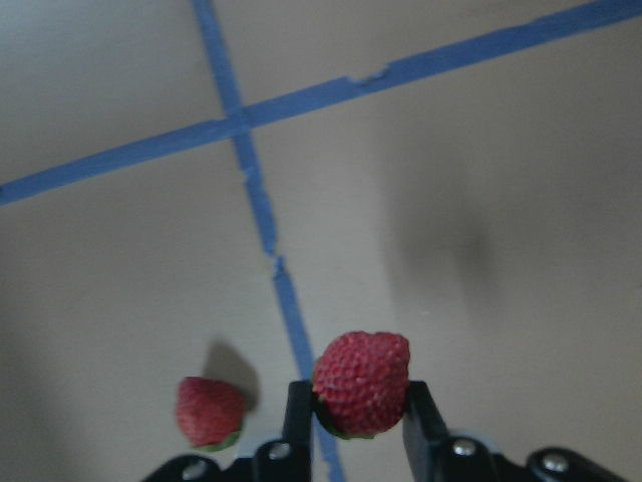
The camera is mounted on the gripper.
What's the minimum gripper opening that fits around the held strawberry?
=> 29 mm
